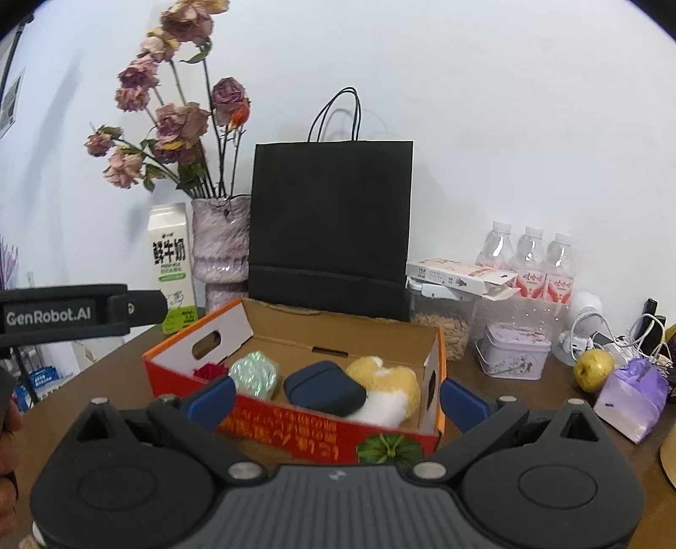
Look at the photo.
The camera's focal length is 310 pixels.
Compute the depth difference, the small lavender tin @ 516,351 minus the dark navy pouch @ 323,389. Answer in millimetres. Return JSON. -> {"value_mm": 112}
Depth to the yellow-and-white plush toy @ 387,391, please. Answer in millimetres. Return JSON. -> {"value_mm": 308}
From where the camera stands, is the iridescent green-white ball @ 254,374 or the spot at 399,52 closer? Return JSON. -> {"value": "iridescent green-white ball @ 254,374"}
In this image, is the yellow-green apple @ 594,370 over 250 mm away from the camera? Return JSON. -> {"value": true}
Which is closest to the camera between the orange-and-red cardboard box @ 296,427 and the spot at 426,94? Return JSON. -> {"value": "orange-and-red cardboard box @ 296,427"}
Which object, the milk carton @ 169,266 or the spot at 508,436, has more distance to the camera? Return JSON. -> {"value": "milk carton @ 169,266"}
